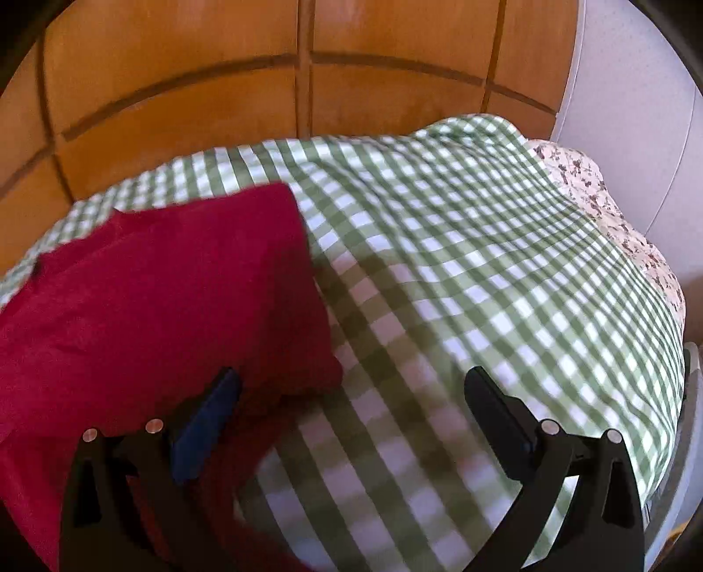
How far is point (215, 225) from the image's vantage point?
0.164 meters

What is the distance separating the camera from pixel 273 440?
0.114 m

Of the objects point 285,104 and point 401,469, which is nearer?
point 401,469

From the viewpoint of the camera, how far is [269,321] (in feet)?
0.458

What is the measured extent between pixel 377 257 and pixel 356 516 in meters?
0.151

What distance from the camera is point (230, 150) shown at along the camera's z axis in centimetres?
27.8

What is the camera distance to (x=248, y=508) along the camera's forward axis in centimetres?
9.1

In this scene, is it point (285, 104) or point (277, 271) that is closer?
point (277, 271)

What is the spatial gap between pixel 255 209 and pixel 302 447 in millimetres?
159

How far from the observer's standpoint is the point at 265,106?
0.312 meters

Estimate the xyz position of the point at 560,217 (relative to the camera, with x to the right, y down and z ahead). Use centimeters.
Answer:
(32.0, -12.0, 30.7)

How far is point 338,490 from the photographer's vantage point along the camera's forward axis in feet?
0.332

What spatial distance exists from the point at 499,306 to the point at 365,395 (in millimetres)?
127

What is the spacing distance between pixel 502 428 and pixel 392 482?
0.195 feet

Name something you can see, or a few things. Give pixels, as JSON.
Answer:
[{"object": "garment", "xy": [167, 286]}, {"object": "pale grey wall", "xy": [637, 88]}, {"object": "floral cloth", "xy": [615, 211]}]

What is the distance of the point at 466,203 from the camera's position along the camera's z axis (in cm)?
28.5

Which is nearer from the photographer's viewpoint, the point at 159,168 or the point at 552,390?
the point at 552,390

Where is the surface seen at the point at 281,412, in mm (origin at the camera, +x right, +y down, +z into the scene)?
(-34, 57, 122)
